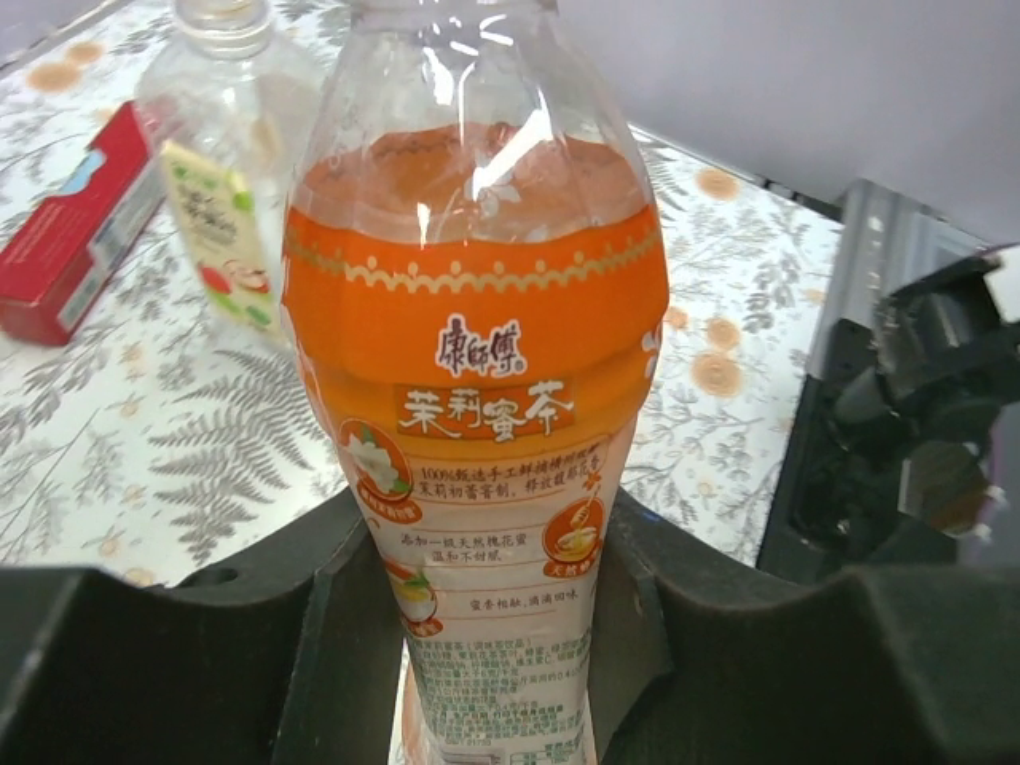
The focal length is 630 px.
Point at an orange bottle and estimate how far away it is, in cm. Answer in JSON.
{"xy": [475, 263], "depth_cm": 6.5}
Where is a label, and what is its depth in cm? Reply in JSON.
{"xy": [211, 198], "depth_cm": 30.5}
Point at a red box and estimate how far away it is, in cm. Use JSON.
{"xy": [61, 255], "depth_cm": 38.8}
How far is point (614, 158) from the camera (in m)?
0.073
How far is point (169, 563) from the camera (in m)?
0.351
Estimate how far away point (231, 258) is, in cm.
34.1
